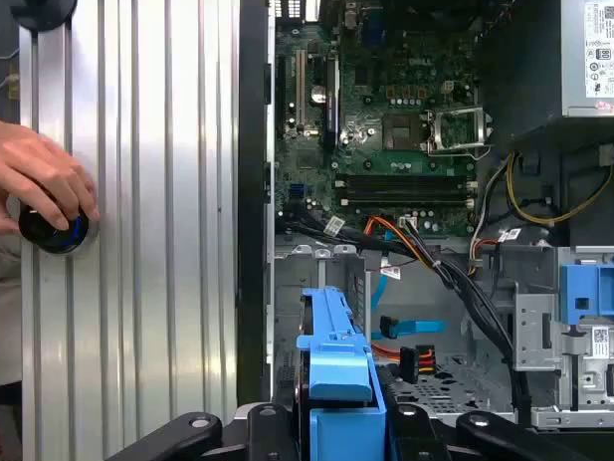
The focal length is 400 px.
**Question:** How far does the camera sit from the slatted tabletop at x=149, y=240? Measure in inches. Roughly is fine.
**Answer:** 18 in.

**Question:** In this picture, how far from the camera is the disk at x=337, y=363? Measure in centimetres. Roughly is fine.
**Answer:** 12 cm.

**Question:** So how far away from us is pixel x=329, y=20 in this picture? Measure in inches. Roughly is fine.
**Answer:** 18 in.

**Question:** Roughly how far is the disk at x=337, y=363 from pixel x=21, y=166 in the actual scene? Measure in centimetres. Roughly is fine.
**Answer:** 41 cm.

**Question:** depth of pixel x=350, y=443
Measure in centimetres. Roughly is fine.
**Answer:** 11 cm.

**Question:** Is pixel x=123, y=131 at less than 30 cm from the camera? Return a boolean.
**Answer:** False

